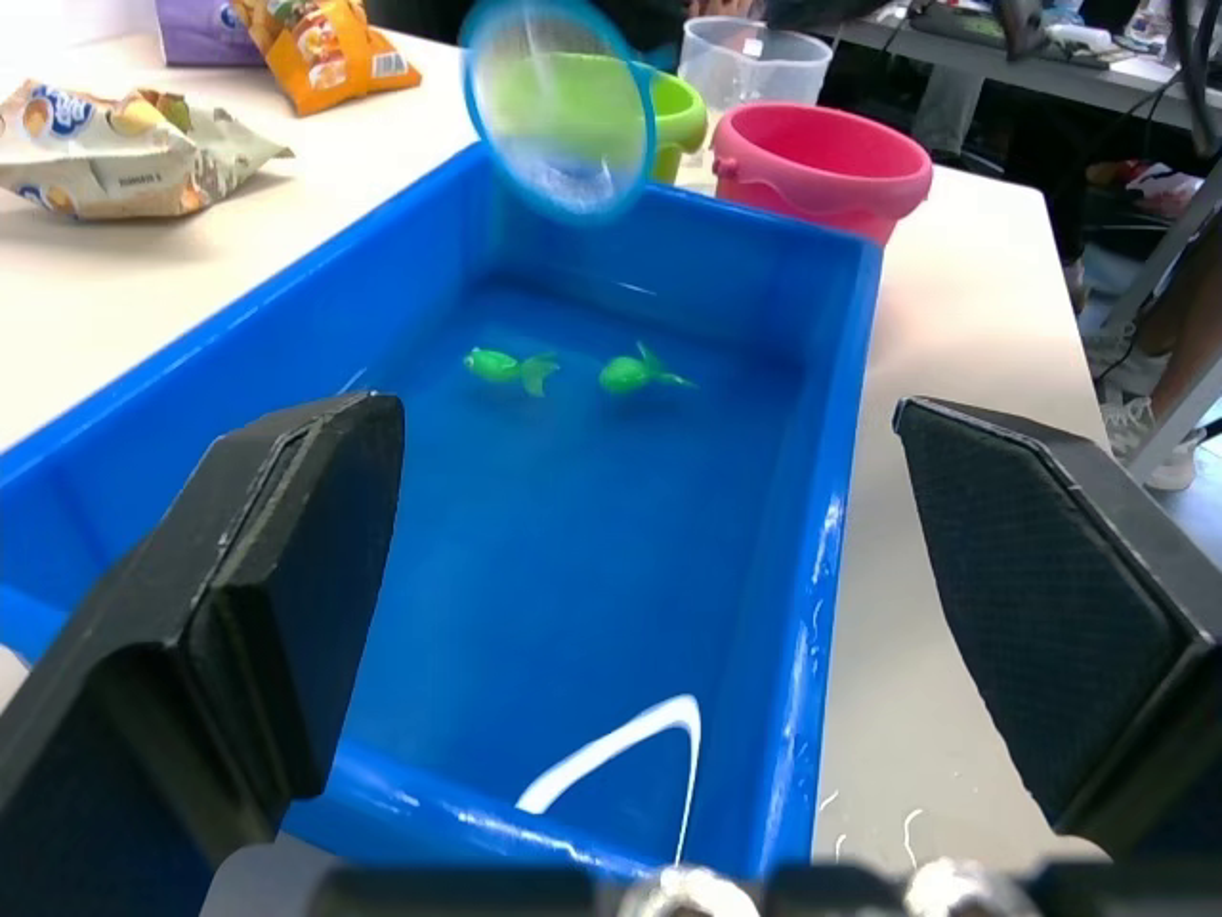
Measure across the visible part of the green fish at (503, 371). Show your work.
Actual size ≈ 3.4 cm
Endpoints: (467, 369), (547, 375)
Size in pixels = √((547 - 467)² + (375 - 369)²) = 80 px
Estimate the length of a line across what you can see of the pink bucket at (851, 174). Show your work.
Actual size ≈ 10.8 cm
Endpoints: (715, 136), (926, 196)
Size in pixels = √((926 - 715)² + (196 - 136)²) = 219 px
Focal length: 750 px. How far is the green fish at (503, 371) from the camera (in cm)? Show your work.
Depth = focal length × actual size / size in pixels = 750 × 3.4 / 80 = 31.9 cm
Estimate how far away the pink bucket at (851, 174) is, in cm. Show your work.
Depth = focal length × actual size / size in pixels = 750 × 10.8 / 219 = 37.0 cm
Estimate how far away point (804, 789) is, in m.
0.135
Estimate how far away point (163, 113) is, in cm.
39.3
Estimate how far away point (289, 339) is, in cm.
24.6
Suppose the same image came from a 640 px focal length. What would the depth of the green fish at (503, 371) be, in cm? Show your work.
Depth = focal length × actual size / size in pixels = 640 × 3.4 / 80 = 27.2 cm
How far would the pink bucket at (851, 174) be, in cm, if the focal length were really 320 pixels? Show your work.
Depth = focal length × actual size / size in pixels = 320 × 10.8 / 219 = 15.8 cm
